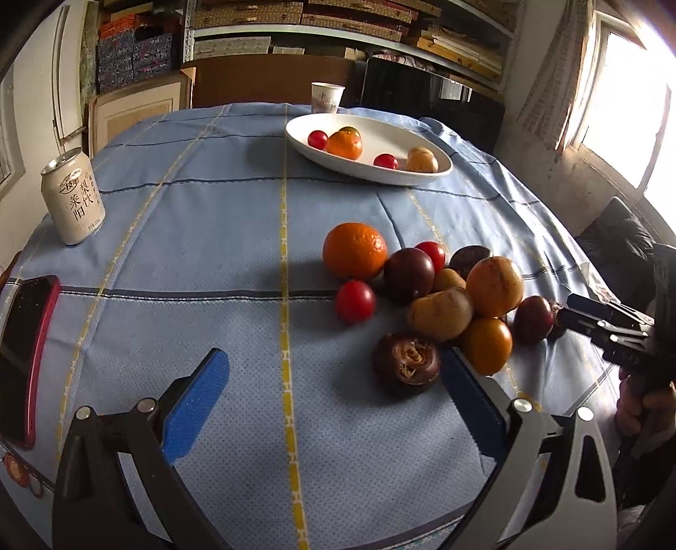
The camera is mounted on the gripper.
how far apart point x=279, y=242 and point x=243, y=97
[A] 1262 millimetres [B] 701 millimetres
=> A
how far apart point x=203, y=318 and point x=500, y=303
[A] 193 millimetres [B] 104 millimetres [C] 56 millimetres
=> A
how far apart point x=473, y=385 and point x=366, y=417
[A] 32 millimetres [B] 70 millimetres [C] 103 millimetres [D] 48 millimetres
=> B
